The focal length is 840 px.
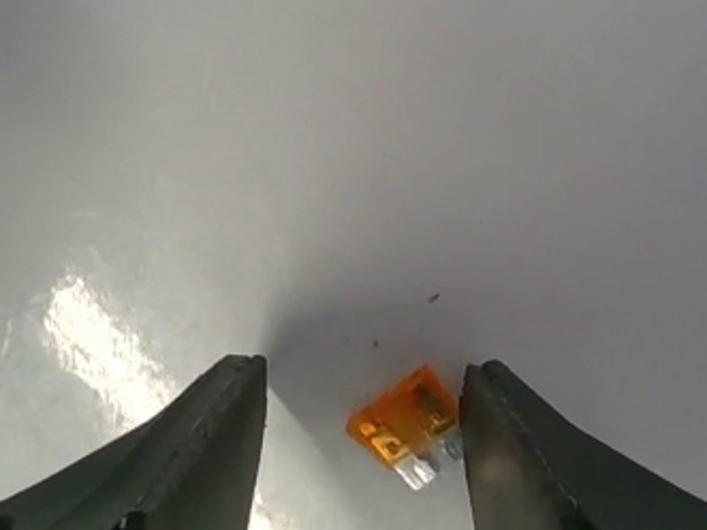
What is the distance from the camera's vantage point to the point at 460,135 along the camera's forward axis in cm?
14.3

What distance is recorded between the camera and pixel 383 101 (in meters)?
0.14

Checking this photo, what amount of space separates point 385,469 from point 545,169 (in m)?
0.06

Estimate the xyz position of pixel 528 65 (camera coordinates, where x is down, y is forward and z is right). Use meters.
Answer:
(-0.033, 0.139, 0.029)

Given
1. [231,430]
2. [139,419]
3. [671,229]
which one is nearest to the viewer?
[231,430]

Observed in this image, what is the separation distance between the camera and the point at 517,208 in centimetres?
14.4

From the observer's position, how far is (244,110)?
148 millimetres

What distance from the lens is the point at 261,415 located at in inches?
5.67

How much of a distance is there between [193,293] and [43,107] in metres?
0.04

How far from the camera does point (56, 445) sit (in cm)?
16.5

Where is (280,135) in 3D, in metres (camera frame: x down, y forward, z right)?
(-0.023, 0.147, -0.013)

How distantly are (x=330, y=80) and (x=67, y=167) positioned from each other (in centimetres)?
5.1

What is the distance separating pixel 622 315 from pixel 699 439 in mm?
27

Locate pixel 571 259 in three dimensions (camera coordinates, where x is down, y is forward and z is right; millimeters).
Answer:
(-1, 144, 38)

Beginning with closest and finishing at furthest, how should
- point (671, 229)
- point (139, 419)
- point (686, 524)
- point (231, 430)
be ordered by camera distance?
1. point (686, 524)
2. point (231, 430)
3. point (671, 229)
4. point (139, 419)

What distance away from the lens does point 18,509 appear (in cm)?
8.0

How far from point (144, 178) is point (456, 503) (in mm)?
83

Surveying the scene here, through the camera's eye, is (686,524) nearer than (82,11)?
Yes

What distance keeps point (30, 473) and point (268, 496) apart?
4.8 centimetres

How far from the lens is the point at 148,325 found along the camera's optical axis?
0.517 ft

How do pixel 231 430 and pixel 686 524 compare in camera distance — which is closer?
pixel 686 524

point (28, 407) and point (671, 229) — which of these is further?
point (28, 407)

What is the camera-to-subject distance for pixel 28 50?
151 mm
